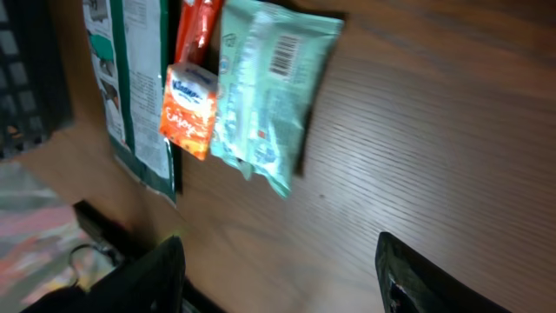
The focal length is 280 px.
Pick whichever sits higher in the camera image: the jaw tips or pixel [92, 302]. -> the jaw tips
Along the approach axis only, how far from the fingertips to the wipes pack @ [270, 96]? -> 118 mm
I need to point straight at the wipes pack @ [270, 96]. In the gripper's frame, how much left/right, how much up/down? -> left 4 mm, up 28 mm
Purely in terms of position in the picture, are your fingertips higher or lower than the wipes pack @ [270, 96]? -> lower
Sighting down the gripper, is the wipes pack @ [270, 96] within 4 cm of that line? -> yes
